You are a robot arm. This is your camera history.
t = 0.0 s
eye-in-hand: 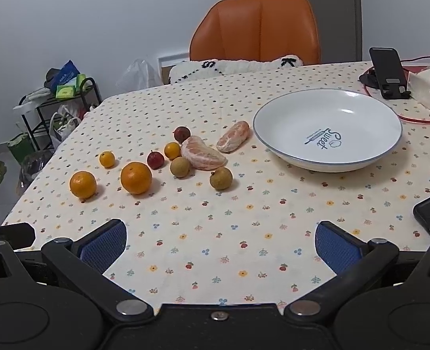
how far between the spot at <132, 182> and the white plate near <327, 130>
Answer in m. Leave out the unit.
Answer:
0.289
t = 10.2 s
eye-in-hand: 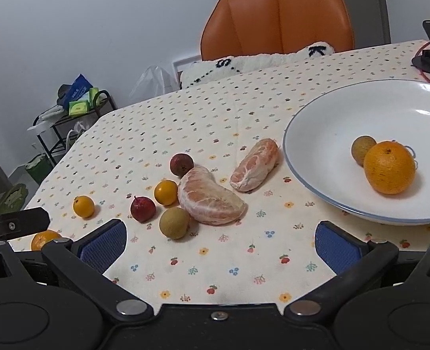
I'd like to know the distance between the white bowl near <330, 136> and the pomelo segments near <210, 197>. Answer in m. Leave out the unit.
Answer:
0.136
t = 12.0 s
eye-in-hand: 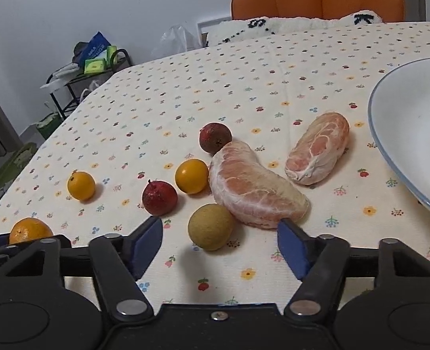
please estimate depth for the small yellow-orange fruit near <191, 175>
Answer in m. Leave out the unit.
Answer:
0.209
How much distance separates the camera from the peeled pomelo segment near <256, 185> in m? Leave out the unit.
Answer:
0.183
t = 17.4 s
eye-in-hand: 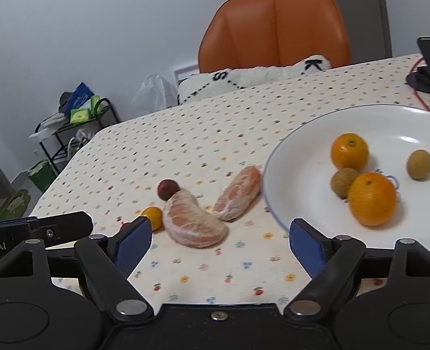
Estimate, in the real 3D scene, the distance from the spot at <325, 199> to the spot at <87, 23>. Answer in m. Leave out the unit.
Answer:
1.944
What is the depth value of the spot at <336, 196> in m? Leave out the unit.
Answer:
0.257
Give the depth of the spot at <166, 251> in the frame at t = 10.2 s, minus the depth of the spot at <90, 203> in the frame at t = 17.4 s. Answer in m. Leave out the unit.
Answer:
-0.143
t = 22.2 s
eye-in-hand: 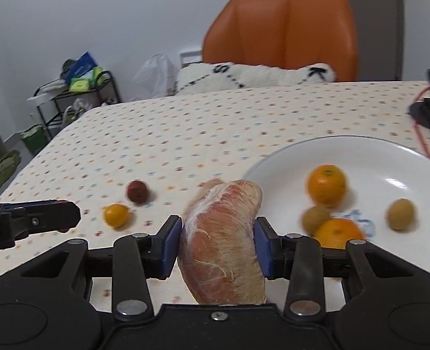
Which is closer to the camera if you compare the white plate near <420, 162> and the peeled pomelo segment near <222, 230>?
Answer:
peeled pomelo segment
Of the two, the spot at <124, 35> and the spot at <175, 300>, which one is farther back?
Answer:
spot at <124, 35>
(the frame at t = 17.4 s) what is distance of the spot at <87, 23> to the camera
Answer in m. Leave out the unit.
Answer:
1.628
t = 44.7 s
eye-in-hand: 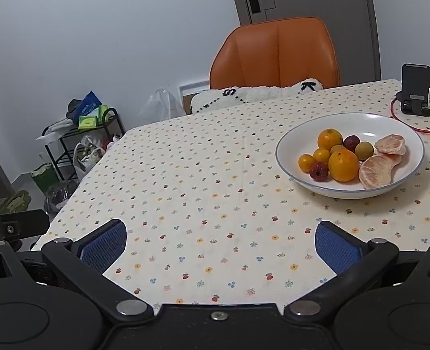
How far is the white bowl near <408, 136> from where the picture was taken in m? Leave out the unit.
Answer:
0.354
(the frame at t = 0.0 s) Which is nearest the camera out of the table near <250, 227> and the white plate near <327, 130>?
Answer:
table
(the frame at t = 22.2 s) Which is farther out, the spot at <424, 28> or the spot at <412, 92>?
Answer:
spot at <424, 28>
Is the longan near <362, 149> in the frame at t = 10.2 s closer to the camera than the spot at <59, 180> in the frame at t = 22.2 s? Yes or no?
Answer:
Yes
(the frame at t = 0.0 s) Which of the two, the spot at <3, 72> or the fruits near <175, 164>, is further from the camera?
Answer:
spot at <3, 72>
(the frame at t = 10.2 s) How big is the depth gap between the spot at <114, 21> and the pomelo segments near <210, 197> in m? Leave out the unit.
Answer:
1.360
